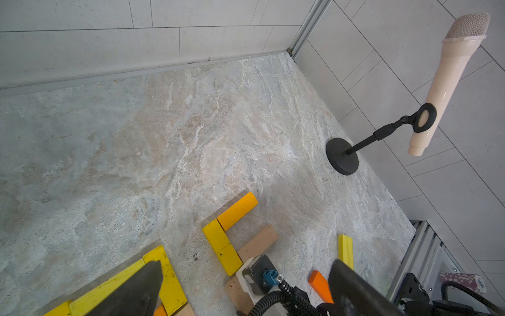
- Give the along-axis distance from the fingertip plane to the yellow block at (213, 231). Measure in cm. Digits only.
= 16.9
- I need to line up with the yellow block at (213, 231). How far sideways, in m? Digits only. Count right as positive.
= -0.057
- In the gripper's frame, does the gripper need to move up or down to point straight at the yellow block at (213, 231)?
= down
